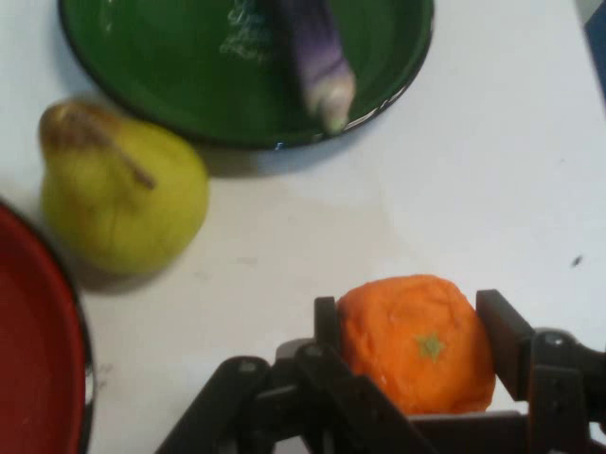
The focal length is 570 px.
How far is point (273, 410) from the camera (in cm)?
12.5
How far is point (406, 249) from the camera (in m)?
0.328
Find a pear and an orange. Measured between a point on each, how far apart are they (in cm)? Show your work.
Pear: at (117, 195), depth ≈ 24.4 cm
Orange: at (417, 342), depth ≈ 15.9 cm
Difference in the image plane ≈ 11.9 cm
Depth difference = 24.4 - 15.9 = 8.5 cm
Distance = sqrt(difference in the image plane^2 + depth difference^2) = sqrt(11.9^2 + 8.5^2) = 14.6 cm
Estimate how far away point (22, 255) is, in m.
0.274
